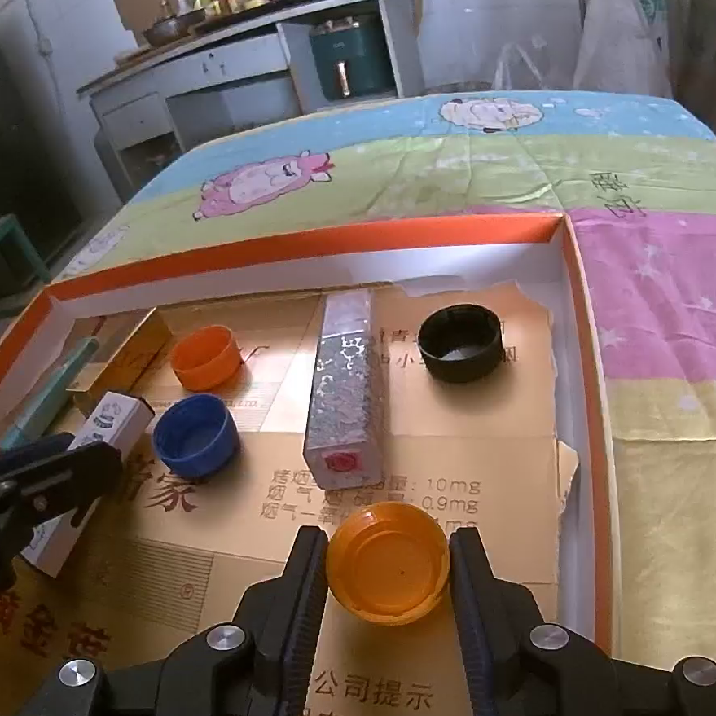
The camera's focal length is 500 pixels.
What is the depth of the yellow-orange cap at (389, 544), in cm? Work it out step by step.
Actual size ≈ 3.1 cm
Edge pixels: (382, 625), (394, 501)
Apparent size = √((394 − 382)² + (625 − 501)²) = 125 px
Depth = focal length × actual size / apparent size = 500 × 3.1 / 125 = 12.4 cm
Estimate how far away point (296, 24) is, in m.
1.19
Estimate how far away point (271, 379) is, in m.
0.20
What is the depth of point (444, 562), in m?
0.12
